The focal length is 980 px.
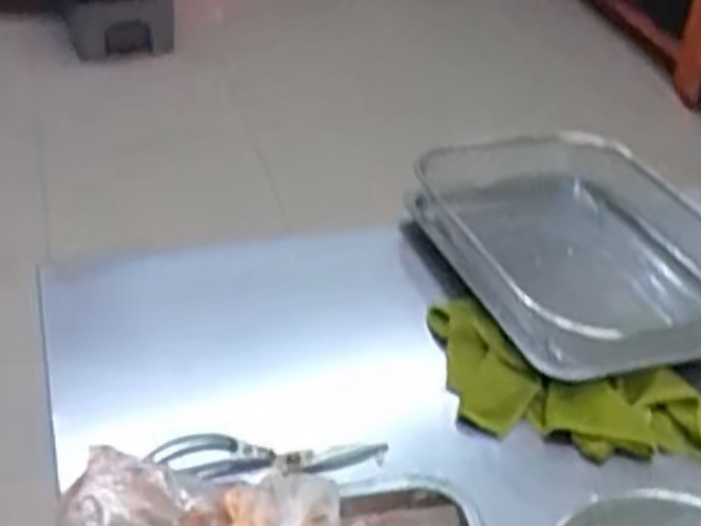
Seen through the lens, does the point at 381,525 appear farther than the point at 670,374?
No

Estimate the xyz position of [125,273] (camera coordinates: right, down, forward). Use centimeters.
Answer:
(-23.2, 1.1, 101.2)

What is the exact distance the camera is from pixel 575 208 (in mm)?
1083

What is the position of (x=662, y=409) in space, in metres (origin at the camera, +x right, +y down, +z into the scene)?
(0.272, 0.128, 0.856)

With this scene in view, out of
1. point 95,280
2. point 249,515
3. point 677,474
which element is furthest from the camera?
point 95,280

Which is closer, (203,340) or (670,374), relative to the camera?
(670,374)

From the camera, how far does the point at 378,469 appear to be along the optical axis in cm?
80.2

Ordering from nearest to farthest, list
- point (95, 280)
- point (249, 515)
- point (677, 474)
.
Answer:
point (249, 515), point (677, 474), point (95, 280)

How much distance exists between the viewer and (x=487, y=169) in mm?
1100

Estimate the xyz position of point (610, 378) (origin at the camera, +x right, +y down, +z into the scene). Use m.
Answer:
(0.230, 0.102, 0.870)

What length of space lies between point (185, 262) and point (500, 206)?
348 millimetres

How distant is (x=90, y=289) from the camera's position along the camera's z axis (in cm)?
101.5

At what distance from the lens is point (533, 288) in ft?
3.398

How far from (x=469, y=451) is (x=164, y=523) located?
0.288m

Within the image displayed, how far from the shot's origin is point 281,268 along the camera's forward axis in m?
1.032

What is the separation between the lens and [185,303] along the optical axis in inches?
40.86

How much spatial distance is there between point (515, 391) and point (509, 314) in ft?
0.273

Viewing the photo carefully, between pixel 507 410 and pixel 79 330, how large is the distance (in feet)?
1.558

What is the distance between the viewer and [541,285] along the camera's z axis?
1.043 metres

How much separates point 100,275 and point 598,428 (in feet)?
1.686

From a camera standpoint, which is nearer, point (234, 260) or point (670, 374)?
point (670, 374)

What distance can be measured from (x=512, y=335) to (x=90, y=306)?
0.439 meters

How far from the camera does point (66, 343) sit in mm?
1066
